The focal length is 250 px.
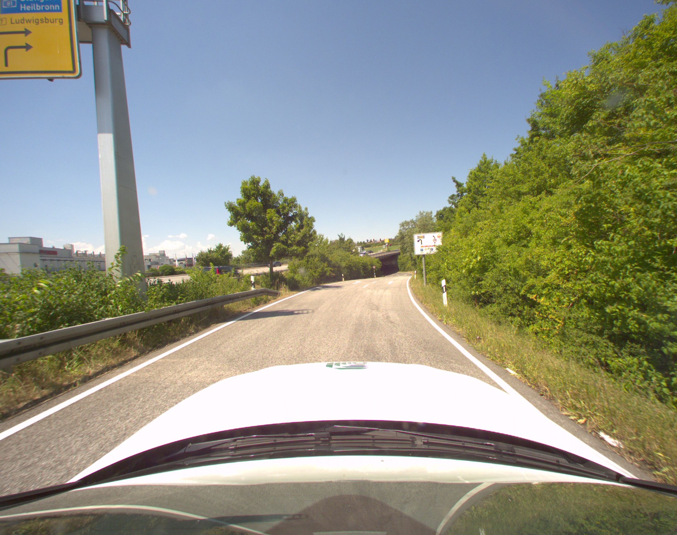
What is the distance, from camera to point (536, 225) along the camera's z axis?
6639 millimetres

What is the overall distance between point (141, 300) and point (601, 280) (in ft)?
26.2

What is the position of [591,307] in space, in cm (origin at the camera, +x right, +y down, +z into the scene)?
(370, 61, 377)

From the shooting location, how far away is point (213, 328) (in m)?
6.18

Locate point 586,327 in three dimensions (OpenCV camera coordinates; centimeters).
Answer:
(378, 94, 394)

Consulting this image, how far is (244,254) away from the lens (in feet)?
232

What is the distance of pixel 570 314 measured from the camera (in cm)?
413

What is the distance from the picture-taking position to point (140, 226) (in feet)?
20.5

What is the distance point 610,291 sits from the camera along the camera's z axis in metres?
3.36

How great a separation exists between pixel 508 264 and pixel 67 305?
29.3 feet

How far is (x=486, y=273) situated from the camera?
736 centimetres

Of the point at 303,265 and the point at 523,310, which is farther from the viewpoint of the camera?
the point at 303,265

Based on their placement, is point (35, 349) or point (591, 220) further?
point (591, 220)

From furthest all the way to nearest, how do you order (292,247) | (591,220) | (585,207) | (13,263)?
(13,263) → (292,247) → (591,220) → (585,207)

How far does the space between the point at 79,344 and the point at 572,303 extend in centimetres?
798

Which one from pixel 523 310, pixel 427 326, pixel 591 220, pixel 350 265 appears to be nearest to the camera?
pixel 591 220

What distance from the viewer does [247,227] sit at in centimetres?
1513

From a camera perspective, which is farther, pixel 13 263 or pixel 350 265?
pixel 13 263

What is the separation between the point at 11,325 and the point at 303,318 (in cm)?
523

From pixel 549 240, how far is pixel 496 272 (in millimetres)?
1770

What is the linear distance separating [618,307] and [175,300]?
8.19 metres

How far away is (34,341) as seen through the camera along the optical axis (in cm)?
313

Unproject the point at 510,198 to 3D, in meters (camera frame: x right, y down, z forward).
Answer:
(6.78, -2.69, 10.26)
